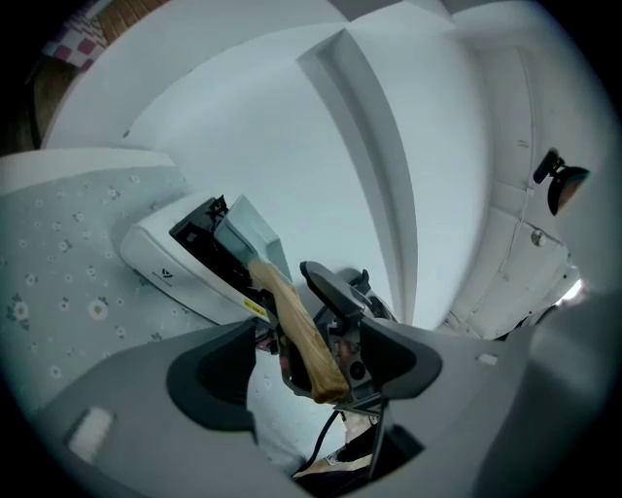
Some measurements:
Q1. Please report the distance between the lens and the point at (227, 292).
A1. Around 17.8 centimeters.

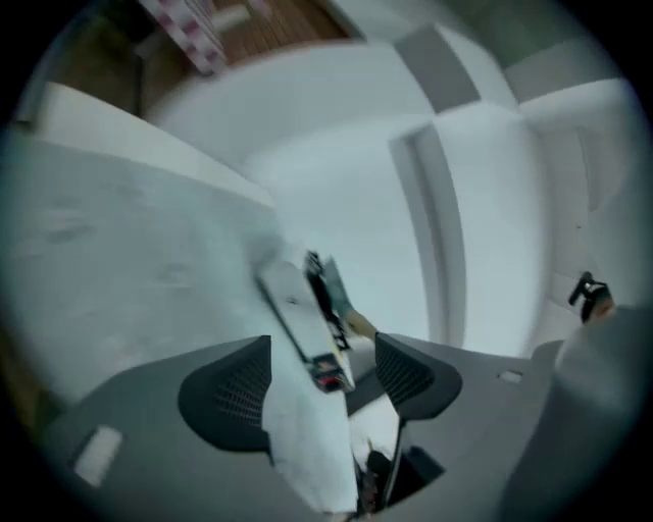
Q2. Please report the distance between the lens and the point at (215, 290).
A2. Around 15.7 centimeters.

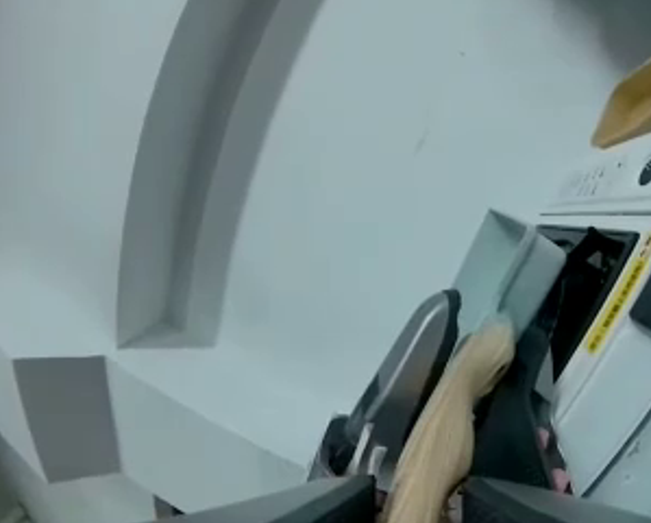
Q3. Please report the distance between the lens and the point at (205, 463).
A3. Around 62.4 centimeters.

